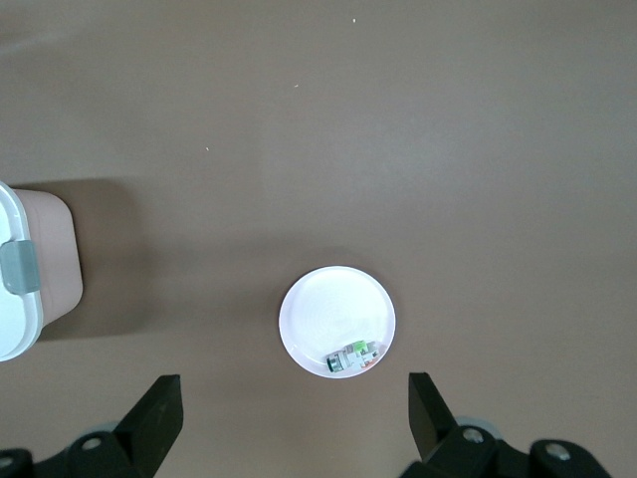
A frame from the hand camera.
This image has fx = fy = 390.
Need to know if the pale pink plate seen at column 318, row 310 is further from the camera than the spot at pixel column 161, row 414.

yes

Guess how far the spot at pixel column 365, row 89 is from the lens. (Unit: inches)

Maybe 22.9 inches.

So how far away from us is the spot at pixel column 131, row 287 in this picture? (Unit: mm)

625 millimeters.

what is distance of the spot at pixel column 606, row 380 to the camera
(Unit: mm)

Approximately 632 millimeters.

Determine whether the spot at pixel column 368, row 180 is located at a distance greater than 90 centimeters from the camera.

no

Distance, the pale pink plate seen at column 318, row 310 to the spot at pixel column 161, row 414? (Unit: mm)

I'd say 493 millimeters.

